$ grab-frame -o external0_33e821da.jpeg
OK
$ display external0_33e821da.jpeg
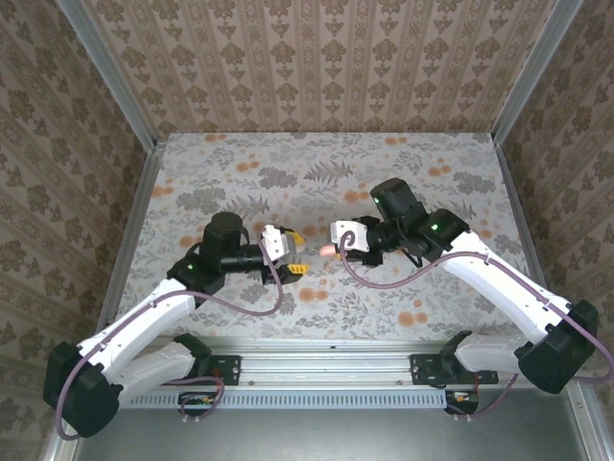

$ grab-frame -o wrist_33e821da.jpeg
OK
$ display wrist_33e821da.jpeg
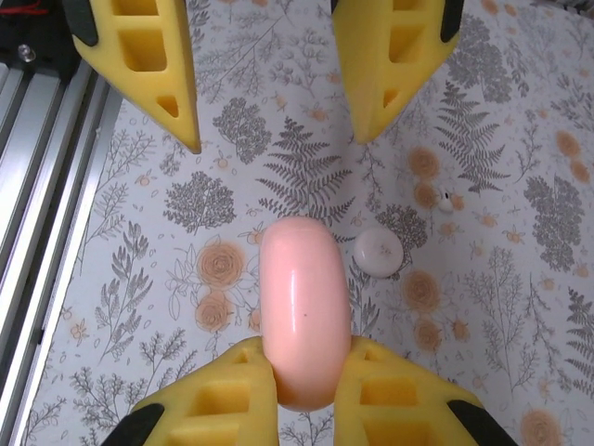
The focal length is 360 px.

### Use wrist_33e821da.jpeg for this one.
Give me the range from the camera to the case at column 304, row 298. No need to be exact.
8 centimetres

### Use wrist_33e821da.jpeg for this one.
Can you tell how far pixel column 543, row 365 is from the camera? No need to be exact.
37 centimetres

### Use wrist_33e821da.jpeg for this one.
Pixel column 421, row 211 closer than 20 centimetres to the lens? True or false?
False

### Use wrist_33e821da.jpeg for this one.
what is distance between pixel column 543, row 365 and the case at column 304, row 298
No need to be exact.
40 centimetres

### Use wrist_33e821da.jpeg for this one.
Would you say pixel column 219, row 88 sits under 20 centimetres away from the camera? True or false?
False

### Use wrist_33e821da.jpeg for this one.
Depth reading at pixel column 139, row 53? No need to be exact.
10 centimetres

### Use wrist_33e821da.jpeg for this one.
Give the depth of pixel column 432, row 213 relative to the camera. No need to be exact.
39 centimetres

